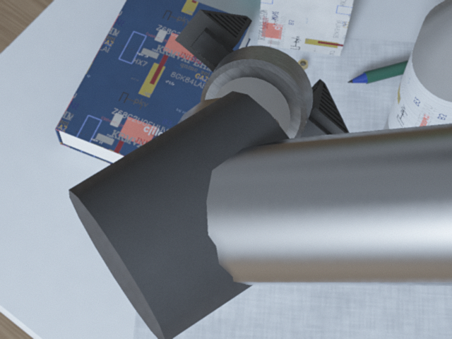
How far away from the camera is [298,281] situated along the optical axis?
0.404m

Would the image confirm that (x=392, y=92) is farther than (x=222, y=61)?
Yes

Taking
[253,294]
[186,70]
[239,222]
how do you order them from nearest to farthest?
[239,222] < [253,294] < [186,70]

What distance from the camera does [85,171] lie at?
2.865 ft

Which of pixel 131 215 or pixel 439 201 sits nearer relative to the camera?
pixel 439 201

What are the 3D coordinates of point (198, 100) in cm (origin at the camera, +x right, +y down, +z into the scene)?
(-2.6, -6.4, 86.8)

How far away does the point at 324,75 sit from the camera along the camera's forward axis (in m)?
0.918

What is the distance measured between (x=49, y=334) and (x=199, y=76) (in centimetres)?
27.2

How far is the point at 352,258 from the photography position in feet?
1.236

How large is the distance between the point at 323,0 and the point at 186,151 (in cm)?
46.0

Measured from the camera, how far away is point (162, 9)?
908mm

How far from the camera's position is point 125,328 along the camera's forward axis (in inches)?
32.01

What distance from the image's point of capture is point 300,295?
2.712ft

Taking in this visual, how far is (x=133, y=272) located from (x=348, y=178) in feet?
0.331

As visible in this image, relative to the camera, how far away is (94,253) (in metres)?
0.841

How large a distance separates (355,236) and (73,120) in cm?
52.8

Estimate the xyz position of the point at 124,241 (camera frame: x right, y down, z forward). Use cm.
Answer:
(-4.3, 3.1, 40.0)
